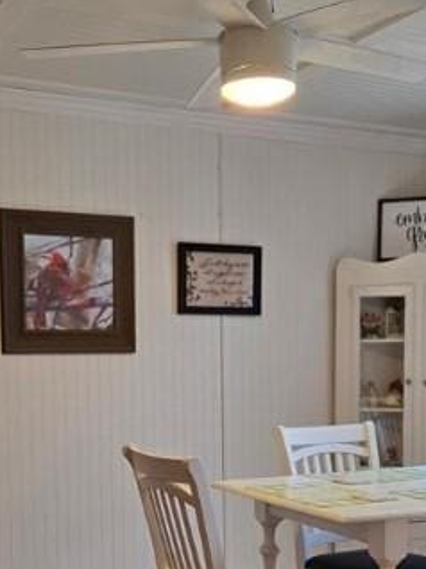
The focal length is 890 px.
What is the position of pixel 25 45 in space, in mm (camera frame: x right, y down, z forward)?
(-649, -809, 3235)

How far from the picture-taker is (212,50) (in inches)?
130

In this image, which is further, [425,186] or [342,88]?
[425,186]

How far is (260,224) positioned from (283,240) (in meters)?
0.14

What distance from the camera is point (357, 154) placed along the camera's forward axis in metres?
4.46

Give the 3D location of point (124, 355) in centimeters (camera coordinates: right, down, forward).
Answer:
(-38, 30, 379)

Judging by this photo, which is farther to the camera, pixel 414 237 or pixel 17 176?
pixel 414 237

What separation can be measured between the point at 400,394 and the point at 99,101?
6.23 feet

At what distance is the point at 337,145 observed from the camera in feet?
14.4

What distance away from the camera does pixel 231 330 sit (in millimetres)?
4070

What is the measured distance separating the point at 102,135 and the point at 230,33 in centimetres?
153

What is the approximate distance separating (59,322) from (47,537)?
89 cm

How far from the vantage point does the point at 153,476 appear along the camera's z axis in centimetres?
231

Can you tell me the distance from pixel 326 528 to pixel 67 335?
1.67m

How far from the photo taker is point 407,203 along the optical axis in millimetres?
4410

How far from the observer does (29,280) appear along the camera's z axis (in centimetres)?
362

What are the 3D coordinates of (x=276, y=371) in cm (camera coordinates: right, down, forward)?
(30, 41, 418)

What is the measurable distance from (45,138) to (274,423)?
1.63m

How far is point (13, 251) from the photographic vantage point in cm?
360
